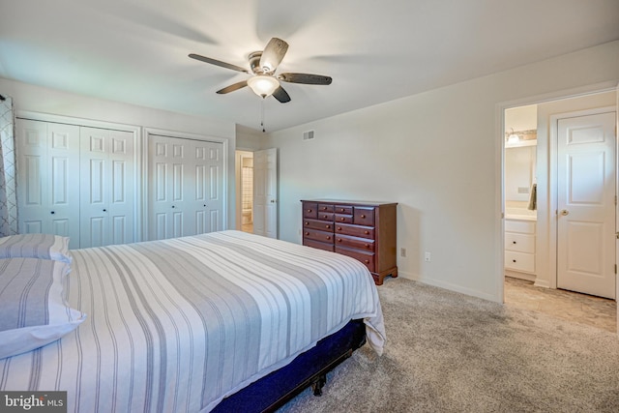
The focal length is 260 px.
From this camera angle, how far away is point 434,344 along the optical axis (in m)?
2.00

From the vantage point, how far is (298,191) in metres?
5.09

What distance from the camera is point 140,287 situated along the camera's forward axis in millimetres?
1331

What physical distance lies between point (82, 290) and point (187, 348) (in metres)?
0.78

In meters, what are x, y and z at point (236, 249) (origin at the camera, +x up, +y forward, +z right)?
(-0.36, 2.15, -0.61)

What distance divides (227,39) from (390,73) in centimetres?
167

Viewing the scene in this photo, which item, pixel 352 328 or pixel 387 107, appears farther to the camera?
pixel 387 107

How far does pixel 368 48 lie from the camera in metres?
2.27

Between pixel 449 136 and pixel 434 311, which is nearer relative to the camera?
pixel 434 311

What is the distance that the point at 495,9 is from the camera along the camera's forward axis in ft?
5.85

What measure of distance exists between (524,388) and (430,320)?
84cm

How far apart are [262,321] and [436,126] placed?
3.13m

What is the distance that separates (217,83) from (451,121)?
2831 mm

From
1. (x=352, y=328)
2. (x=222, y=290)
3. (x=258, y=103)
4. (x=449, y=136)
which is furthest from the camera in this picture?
(x=258, y=103)

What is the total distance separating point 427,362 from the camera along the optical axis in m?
1.81

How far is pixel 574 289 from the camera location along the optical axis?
3.05 metres

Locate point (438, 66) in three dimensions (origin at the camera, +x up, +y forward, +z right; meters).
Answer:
(1.41, 2.59, 1.30)

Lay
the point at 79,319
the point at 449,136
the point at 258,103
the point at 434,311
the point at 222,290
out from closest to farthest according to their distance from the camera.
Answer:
the point at 79,319, the point at 222,290, the point at 434,311, the point at 449,136, the point at 258,103

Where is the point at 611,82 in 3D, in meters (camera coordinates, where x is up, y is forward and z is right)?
(1.07, 2.21, 2.60)

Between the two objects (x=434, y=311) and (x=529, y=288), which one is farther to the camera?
(x=529, y=288)

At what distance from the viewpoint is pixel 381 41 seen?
2148 millimetres

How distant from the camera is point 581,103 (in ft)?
9.66

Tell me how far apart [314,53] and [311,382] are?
2.55 metres
